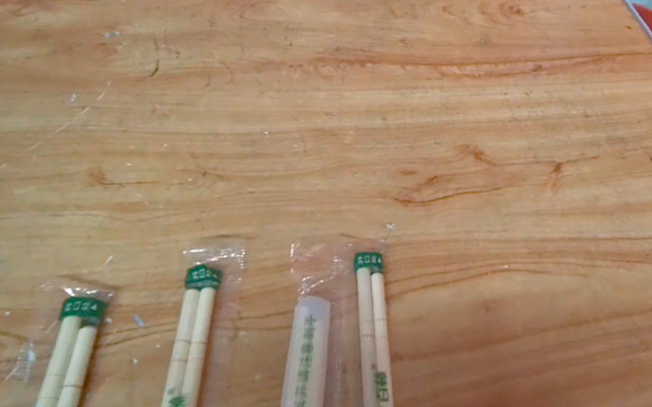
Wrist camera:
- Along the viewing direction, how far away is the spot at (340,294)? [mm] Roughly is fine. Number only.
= 202
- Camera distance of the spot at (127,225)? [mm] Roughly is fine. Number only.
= 224
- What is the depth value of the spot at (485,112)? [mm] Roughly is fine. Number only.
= 256
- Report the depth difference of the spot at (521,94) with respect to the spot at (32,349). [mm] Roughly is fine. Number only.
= 65
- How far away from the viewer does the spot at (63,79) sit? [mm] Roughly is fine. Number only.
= 272
